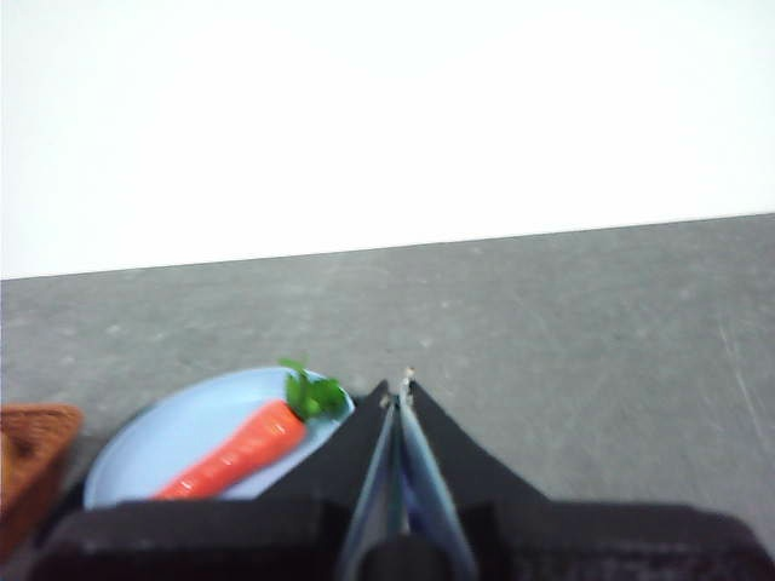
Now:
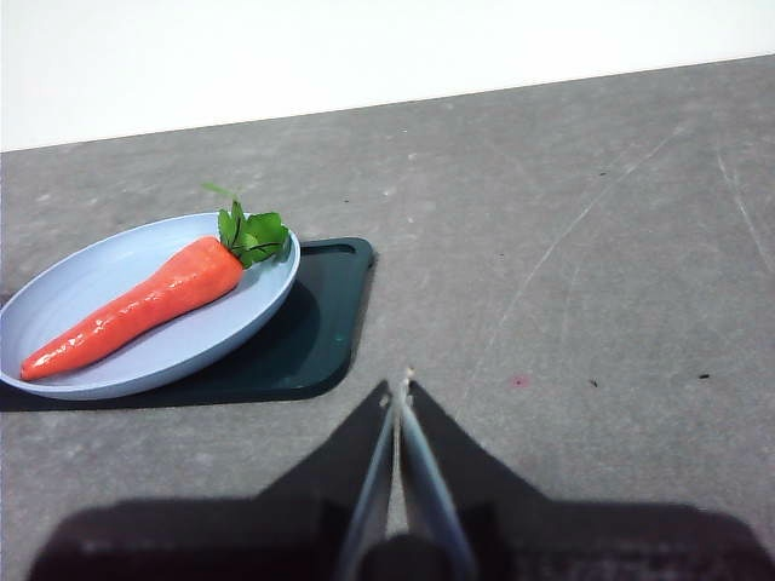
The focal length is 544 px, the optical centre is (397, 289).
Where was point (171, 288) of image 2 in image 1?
[247, 452]
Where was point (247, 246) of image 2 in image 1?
[310, 410]
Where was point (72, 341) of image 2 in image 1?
hidden
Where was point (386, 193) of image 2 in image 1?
[424, 344]
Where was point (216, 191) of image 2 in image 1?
[270, 333]
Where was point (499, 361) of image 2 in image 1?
hidden
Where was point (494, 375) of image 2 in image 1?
hidden
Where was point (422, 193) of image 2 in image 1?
[456, 346]
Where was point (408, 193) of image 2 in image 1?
[444, 345]
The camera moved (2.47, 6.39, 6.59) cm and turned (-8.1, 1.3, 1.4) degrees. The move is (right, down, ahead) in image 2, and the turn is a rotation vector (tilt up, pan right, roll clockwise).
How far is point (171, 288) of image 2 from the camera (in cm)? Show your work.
In image 1: (247, 452)
Lens distortion: small
Without the rotation = (247, 452) rotated by (8.1, -1.3, -1.4) degrees = (242, 375)
Shift in y = 375 - 288 = 87 px
Pixels from centre = 375 - 289 = 86 px
Depth = (focal length * move down - pixels from centre * move ahead) / shift = (544 * 6.39 - 86 * 6.59) / 87 = (3476.16 - 566.74) / 87 = 2909.42 / 87 = 33.4 cm
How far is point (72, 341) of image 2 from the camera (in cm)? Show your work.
In image 1: hidden, so can't triangulate
Depth ~ 31.6 cm
